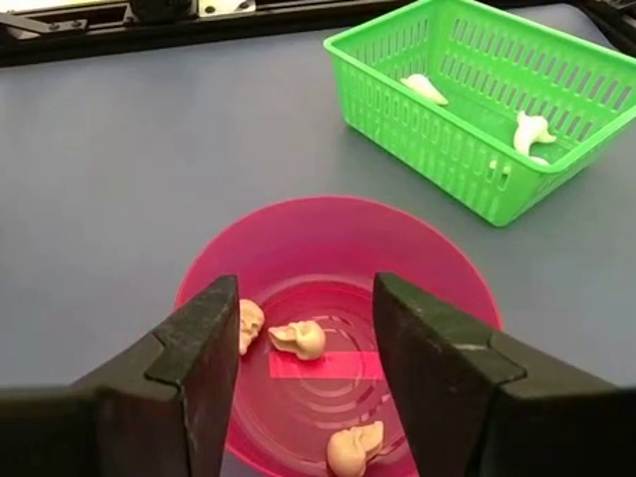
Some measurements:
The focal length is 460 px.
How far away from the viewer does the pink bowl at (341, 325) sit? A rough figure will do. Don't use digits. Twenty-one centimetres.
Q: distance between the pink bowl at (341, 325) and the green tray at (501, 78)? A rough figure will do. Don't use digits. Twenty-one centimetres.
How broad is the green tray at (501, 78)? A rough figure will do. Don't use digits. Fourteen centimetres.
